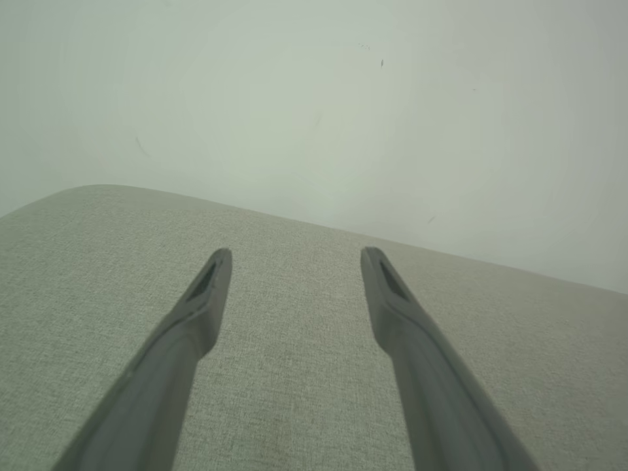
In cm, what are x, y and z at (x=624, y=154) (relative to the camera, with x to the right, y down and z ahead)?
(57.0, -15.0, 59.5)

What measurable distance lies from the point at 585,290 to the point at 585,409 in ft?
1.07

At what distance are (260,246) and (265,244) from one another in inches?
0.42

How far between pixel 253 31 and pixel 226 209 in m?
0.30

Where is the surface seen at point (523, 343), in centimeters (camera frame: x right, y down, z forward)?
(20.9, 10.8, 31.9)

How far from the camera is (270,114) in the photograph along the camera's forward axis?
0.57m

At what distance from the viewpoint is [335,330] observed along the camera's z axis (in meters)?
0.27

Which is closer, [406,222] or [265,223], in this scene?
[265,223]

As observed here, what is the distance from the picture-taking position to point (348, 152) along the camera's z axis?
1.958 feet

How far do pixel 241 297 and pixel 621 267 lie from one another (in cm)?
84.8

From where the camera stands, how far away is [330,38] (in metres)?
0.52

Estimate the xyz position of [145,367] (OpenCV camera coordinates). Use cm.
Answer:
(-3.5, 2.8, 6.2)

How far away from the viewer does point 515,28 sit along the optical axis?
513mm

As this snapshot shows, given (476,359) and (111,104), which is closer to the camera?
(476,359)

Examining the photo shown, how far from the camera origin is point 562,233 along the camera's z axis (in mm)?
668

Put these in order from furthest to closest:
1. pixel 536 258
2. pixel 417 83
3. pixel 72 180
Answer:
1. pixel 536 258
2. pixel 72 180
3. pixel 417 83

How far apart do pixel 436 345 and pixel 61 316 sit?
0.27m

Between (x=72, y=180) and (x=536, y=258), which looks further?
(x=536, y=258)

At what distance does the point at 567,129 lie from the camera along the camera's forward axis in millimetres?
579

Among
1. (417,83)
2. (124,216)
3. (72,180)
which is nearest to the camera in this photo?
(124,216)

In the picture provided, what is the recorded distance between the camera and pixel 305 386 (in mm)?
220

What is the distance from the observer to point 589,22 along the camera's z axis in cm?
50.7

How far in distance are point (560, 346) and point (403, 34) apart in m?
0.49
